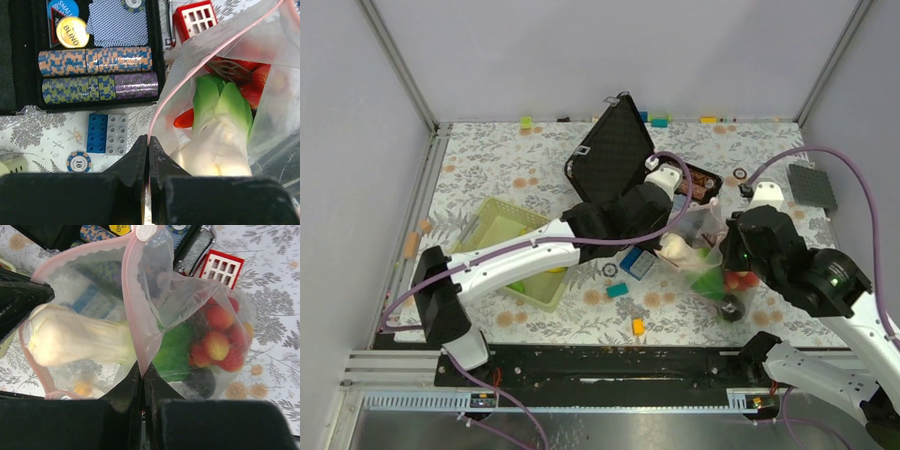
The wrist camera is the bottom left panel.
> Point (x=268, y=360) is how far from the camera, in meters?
0.376 meters from the camera.
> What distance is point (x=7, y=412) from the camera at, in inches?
Roughly 1.3 inches from the viewpoint.
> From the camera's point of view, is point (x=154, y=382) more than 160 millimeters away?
no
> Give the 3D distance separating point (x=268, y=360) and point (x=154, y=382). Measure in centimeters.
My estimate is 35.1 centimeters.
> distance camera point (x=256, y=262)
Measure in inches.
Point (x=256, y=262) sits about 15.2 inches away.
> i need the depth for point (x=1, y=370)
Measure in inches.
17.3 inches from the camera.
